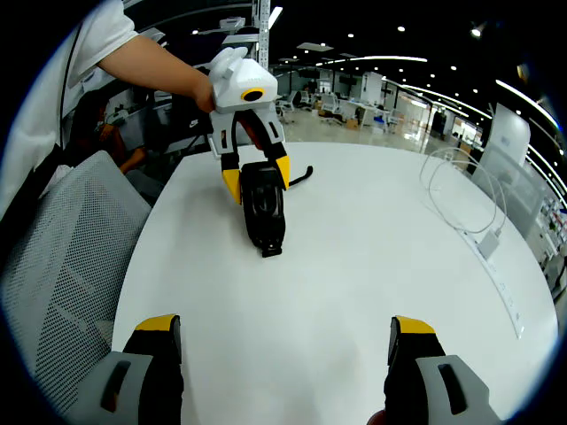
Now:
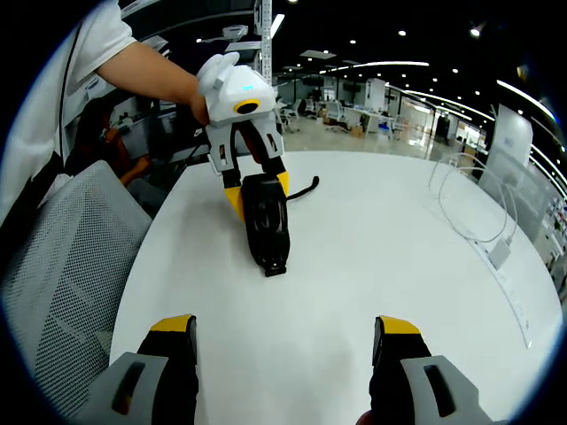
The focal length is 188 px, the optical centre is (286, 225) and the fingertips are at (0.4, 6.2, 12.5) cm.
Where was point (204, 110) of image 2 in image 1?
[209, 98]
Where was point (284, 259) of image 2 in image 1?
[280, 241]
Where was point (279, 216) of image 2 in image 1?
[276, 201]
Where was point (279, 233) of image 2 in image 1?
[275, 216]
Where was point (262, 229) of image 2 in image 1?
[260, 212]
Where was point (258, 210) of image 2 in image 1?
[256, 194]
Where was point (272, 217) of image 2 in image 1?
[269, 201]
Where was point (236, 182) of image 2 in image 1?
[236, 166]
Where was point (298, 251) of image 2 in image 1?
[293, 237]
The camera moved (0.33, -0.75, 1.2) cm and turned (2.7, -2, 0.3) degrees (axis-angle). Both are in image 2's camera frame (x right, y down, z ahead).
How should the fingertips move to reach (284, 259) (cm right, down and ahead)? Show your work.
In image 1: (280, 241)
Lens distortion: small
Corrected for the turn = (280, 241) rotated by (-2.7, 2, -0.3) degrees = (287, 250)
Parallax in y = 250 - 259 = -9 px, too small to triangulate
Depth: about 20.7 cm
Right of the camera: about -0.2 cm
Down from the camera: about 3.9 cm
From the fingertips = (right, down, depth) - fingertips = (-0.2, 3.9, 20.7) - (0.4, 6.2, 12.5) = (-0.6, -2.3, 8.2) cm
Between the fingers? no
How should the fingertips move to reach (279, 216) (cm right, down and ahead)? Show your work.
In image 1: (276, 201)
Lens distortion: small
Corrected for the turn = (276, 201) rotated by (-2.7, 2, -0.3) degrees = (283, 210)
Parallax in y = 210 - 216 = -6 px, too small to triangulate
Depth: about 19.5 cm
Right of the camera = (x - centre x) * depth / focal length = (279 - 286) * 19.5 / 188 = -0.7 cm
Down from the camera = (y - centre y) * depth / focal length = (216 - 225) * 19.5 / 188 = -0.9 cm
From the fingertips = (right, down, depth) - fingertips = (-0.7, -0.9, 19.5) - (0.4, 6.2, 12.5) = (-1.1, -7.1, 7.0) cm
Between the fingers? no
